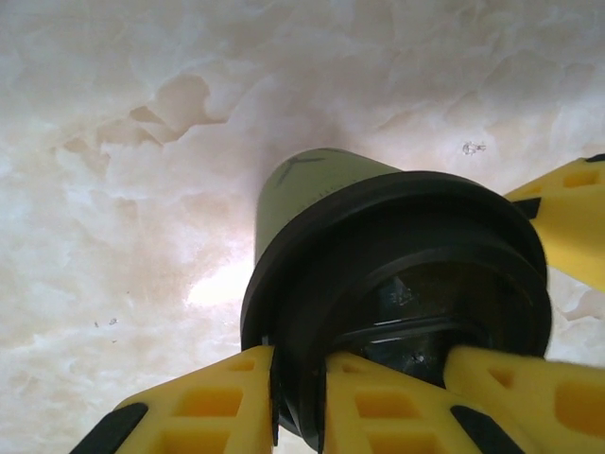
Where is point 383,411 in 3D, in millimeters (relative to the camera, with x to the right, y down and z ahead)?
(17, 36, 73)

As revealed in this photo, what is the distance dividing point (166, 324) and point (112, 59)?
5.78 inches

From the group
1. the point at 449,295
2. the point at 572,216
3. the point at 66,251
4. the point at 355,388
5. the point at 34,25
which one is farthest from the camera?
the point at 66,251

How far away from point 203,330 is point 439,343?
16.5 cm

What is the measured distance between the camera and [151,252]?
0.206m

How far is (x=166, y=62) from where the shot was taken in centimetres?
17.5

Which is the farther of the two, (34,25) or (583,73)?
(583,73)

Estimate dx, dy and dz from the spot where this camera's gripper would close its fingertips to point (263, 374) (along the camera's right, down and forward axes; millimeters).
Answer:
(-8, -5, -18)

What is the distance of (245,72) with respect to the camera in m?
0.181

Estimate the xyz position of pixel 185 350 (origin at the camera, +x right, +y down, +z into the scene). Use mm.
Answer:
(-69, 75, 232)

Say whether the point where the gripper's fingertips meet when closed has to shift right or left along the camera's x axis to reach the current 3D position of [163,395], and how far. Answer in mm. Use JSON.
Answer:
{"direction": "left", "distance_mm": 25}

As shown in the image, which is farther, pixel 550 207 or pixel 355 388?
pixel 550 207

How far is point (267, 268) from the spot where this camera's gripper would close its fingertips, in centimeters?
2.6

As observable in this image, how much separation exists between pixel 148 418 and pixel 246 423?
0.016 metres

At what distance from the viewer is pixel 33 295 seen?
20.6 cm

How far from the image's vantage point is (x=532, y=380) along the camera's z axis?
0.246 ft

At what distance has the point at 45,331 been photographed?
8.44 inches

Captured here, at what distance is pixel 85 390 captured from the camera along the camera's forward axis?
23.2 cm

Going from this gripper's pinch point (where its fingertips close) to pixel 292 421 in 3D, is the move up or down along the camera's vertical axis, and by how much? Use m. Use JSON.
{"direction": "down", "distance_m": 0.018}

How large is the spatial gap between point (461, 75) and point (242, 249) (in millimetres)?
152

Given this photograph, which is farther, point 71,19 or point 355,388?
point 71,19

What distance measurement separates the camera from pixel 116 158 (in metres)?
0.187

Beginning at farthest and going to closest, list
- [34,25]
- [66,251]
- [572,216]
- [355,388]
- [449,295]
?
[66,251] > [34,25] > [572,216] > [449,295] > [355,388]

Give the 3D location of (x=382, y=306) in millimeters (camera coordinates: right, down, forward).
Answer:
(21, 19, 90)

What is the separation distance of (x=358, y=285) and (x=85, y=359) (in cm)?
21.3

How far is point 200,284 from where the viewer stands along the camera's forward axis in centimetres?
21.8

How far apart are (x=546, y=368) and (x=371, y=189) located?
0.053 m
